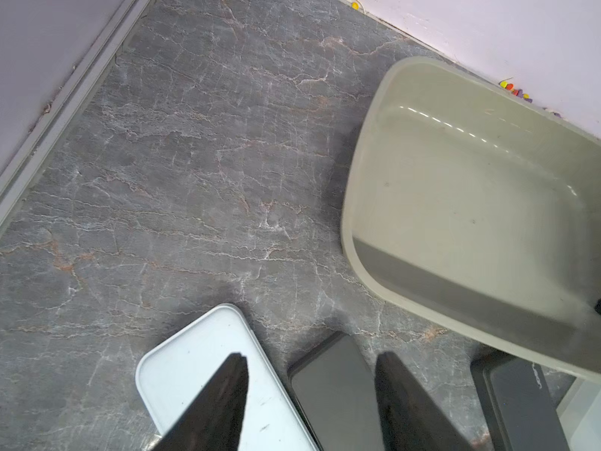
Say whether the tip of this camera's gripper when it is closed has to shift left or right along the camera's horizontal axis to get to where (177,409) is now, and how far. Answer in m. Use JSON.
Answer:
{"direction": "left", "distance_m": 0.099}

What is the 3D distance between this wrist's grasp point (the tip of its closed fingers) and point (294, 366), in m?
0.159

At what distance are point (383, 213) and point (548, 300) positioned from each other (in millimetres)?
227

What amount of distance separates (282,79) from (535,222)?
367 mm

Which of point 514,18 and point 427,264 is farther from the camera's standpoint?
point 514,18

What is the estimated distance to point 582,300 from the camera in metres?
0.302

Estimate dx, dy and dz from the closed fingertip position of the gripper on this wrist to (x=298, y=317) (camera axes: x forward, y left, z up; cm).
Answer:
(16.2, 0.4, -3.8)

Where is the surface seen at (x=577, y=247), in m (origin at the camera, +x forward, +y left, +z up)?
(0.320, -0.363, -0.028)

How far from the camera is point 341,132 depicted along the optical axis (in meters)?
0.313

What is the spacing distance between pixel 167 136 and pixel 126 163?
4.8 cm

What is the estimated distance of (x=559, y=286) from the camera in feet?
0.999

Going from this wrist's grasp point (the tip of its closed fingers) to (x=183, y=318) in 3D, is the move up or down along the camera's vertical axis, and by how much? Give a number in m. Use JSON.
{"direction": "down", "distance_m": 0.032}

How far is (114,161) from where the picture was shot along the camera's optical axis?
0.259 meters

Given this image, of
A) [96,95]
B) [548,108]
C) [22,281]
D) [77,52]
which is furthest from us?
[548,108]

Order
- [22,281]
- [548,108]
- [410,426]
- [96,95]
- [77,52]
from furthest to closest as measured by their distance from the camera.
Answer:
1. [548,108]
2. [77,52]
3. [96,95]
4. [22,281]
5. [410,426]

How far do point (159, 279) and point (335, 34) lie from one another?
0.358 meters

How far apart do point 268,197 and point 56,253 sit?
0.197 meters

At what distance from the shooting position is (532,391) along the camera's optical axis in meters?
0.263

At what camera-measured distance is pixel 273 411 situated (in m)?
0.211

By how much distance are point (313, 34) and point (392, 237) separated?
0.271m

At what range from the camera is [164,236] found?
253mm

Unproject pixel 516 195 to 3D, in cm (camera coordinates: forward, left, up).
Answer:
(32.4, -28.4, 3.7)

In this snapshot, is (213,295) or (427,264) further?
(427,264)

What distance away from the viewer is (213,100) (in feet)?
0.953

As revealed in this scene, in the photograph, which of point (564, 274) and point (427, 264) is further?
point (564, 274)

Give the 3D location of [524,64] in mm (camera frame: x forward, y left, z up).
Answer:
(366, -335, 226)

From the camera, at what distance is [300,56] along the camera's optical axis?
324 mm
